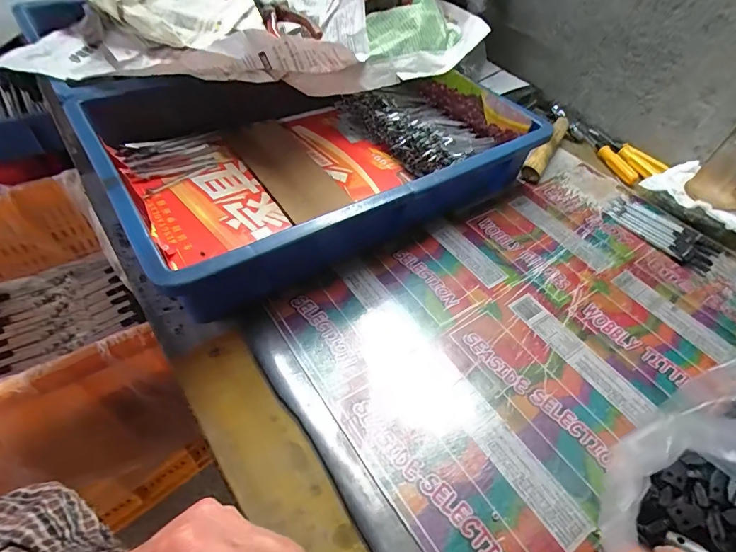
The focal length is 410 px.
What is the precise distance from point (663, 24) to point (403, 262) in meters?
0.43

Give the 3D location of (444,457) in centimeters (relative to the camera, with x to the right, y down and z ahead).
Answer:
(5.3, 12.6, 28.5)

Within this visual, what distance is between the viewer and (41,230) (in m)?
0.65

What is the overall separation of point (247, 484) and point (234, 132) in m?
0.43

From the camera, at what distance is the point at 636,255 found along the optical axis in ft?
1.44

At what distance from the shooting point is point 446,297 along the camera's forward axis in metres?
0.38

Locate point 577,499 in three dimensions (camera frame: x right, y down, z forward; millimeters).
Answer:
(141, 151, 278)

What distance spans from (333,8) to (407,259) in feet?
1.14

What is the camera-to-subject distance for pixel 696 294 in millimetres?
409

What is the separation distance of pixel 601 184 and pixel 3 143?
925 mm

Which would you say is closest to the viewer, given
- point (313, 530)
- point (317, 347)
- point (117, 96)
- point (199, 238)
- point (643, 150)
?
point (313, 530)

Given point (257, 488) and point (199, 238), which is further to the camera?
point (199, 238)

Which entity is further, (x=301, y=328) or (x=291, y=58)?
(x=291, y=58)

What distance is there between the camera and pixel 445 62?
0.51 m

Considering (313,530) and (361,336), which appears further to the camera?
(361,336)

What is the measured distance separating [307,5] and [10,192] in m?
0.51

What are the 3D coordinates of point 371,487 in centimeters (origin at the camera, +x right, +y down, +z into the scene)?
(0.3, 13.8, 26.9)

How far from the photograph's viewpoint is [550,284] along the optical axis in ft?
1.32

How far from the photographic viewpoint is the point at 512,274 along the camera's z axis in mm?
408

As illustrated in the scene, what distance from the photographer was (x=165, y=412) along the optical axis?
561 mm

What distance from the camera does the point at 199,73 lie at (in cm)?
44.2

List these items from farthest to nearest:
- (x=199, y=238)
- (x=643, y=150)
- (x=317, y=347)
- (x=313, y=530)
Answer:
(x=643, y=150)
(x=199, y=238)
(x=317, y=347)
(x=313, y=530)

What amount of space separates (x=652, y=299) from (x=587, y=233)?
97 millimetres
